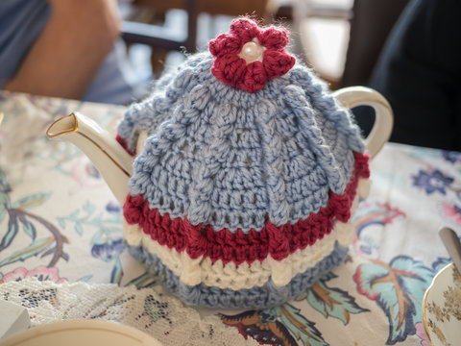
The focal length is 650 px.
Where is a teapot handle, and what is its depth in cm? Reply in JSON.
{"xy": [379, 111], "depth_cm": 53.0}
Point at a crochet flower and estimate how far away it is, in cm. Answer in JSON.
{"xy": [250, 55], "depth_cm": 44.5}
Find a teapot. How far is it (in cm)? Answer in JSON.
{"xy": [237, 170], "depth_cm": 43.3}
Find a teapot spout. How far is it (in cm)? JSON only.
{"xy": [96, 150], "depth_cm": 46.5}
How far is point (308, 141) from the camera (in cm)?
44.9
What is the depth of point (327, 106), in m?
0.47
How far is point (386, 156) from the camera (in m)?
0.65
